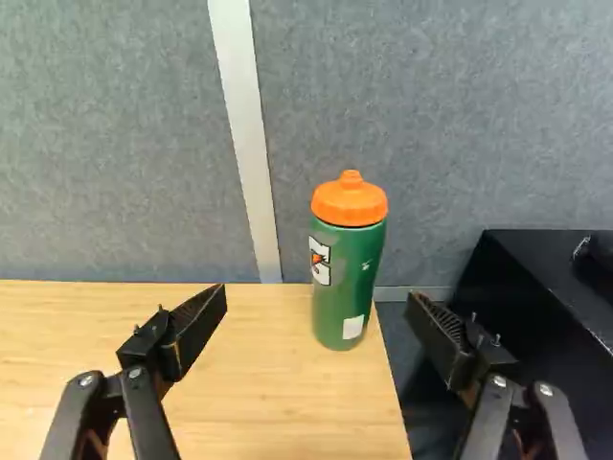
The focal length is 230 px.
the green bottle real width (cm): 7
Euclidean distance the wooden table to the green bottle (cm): 17
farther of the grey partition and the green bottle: grey partition
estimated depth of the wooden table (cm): 25
